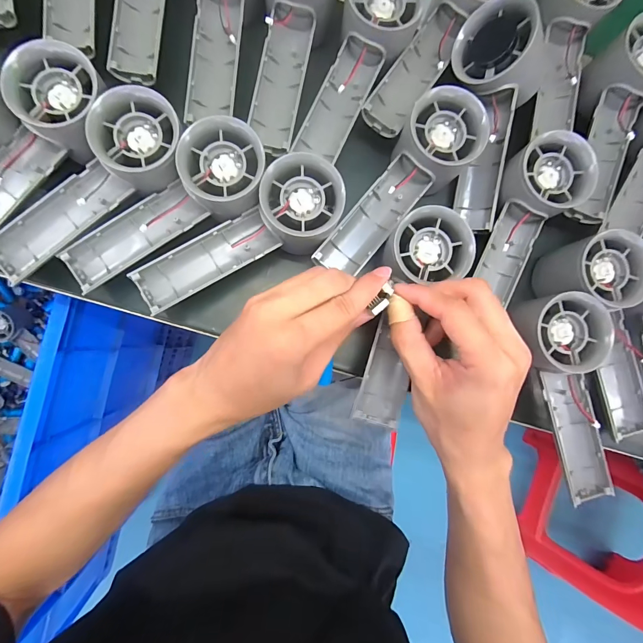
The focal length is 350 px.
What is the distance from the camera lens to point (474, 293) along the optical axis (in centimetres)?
21.2

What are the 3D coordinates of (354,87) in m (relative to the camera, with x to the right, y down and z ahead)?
(0.026, -0.186, 0.274)

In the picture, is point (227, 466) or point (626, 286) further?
point (227, 466)

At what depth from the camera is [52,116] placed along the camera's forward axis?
9.08 inches

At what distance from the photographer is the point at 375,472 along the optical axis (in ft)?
1.375

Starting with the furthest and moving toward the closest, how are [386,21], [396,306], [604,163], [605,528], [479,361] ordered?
[605,528] → [604,163] → [386,21] → [396,306] → [479,361]

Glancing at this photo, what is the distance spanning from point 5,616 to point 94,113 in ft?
1.098

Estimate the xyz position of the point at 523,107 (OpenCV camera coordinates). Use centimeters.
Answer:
(16.7, -17.7, 28.6)

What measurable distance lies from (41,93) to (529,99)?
360mm

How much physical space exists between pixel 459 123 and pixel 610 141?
14.3cm

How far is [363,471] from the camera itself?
0.410 m

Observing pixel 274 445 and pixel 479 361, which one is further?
pixel 274 445

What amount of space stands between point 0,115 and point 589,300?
42.3 cm

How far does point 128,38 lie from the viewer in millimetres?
256

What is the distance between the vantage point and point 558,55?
287mm

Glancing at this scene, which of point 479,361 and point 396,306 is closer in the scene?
point 479,361

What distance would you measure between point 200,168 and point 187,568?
1.055 feet

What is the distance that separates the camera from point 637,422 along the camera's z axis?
274 millimetres

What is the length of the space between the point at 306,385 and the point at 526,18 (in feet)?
0.962

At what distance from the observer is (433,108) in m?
0.254

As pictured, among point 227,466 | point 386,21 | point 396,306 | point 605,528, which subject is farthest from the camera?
point 605,528

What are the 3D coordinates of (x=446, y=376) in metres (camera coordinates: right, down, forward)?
(0.078, 0.034, 0.214)

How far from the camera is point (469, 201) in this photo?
0.290m
